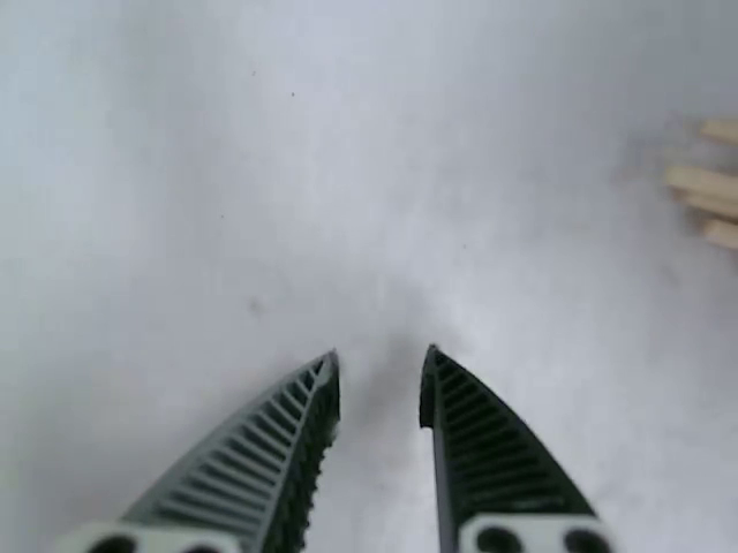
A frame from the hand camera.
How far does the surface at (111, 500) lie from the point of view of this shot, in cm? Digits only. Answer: 16.5
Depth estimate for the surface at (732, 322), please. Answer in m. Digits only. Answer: 0.127
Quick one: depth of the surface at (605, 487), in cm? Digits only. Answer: 13.4
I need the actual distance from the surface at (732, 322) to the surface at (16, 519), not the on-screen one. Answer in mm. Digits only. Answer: 227
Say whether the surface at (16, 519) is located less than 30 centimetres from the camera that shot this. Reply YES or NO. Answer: YES
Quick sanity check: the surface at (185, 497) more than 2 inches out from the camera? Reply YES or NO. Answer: YES
